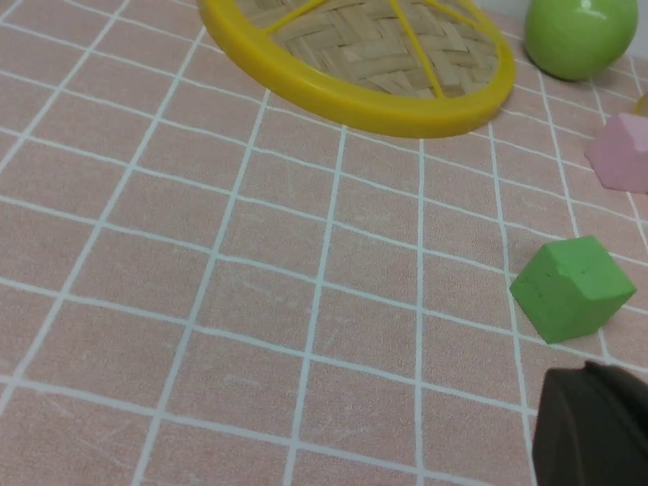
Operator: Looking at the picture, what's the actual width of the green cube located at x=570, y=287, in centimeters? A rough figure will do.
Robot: 5 cm
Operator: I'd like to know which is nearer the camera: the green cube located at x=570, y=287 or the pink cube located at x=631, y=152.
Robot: the green cube
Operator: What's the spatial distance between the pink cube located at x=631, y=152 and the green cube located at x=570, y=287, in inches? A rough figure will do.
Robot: 6 in
